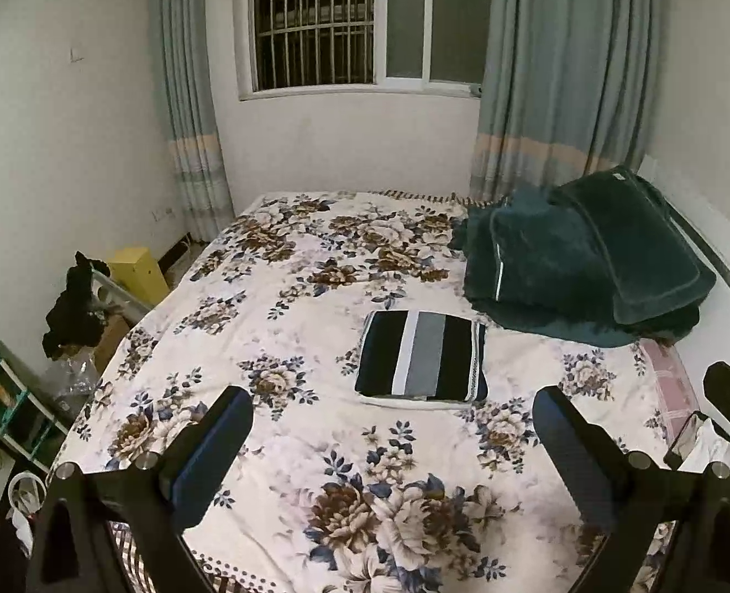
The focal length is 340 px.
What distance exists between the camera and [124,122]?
153.6 centimetres

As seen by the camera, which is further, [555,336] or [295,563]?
[555,336]

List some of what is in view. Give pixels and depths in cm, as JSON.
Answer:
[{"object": "yellow box", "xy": [137, 273], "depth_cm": 170.8}, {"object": "small folded garment", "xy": [424, 357], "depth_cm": 74.0}, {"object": "floral bed cover", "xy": [300, 300], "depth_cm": 101.8}]

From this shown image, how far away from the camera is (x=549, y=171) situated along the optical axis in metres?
1.496

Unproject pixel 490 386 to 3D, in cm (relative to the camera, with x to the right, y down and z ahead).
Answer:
(30.8, 22.4, 77.6)

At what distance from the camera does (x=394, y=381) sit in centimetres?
71.1

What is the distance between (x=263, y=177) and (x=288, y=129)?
409mm

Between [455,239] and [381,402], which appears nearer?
[381,402]

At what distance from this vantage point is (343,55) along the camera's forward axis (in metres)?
1.710

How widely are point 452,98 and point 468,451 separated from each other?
5.697ft

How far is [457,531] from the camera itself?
516 millimetres

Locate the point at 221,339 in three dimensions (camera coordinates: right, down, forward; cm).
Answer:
(-40.8, 12.3, 89.8)

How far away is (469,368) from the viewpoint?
0.717m

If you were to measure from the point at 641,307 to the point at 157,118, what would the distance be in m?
2.796

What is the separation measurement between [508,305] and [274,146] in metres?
1.835

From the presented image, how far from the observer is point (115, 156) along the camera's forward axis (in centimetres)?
155.8

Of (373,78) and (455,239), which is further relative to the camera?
(373,78)

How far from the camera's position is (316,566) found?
18.57 inches
